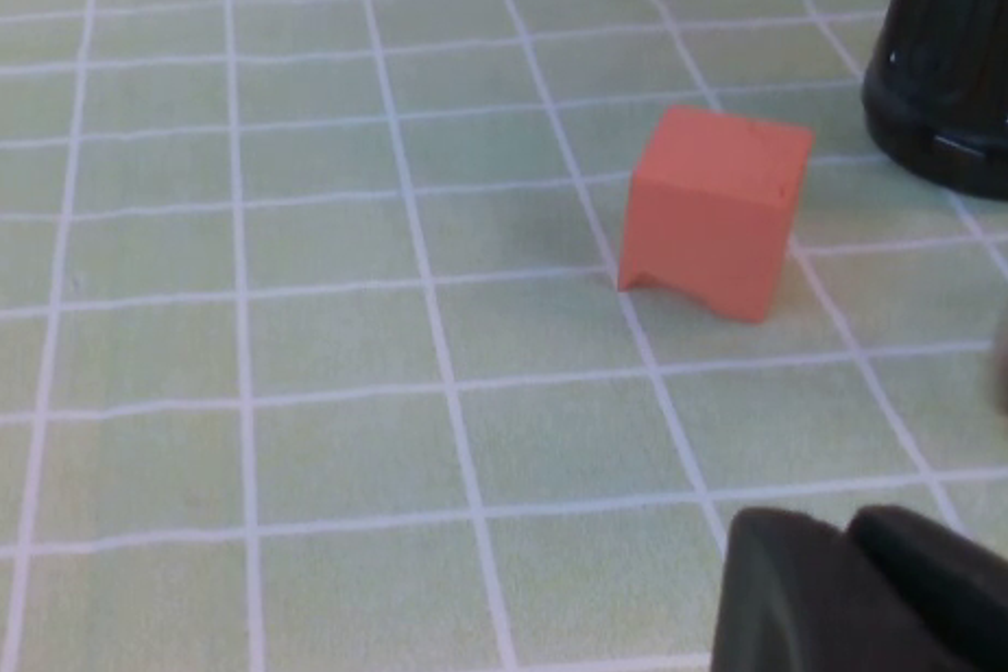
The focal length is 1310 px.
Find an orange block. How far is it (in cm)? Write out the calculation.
Pixel: (716, 177)
Opposite edges: (689, 294), (733, 116)
Size in pixels = sqrt((733 - 689)^2 + (294 - 116)^2) = 183 px
Physical size ≈ 4.5 cm
Depth = focal length * physical size / size in pixels = 1310 * 4.5 / 183 = 32.2 cm
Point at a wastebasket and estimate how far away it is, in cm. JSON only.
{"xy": [945, 79], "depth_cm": 33.9}
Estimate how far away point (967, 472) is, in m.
0.282
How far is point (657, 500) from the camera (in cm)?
28.0
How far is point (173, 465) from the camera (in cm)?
29.4
